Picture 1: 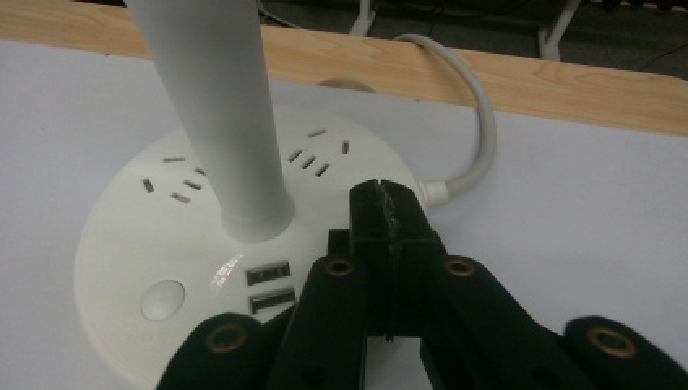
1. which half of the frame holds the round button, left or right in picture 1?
left
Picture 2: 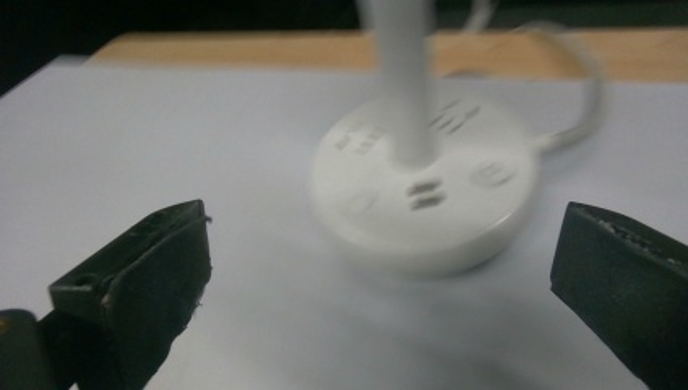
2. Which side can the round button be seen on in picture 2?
right
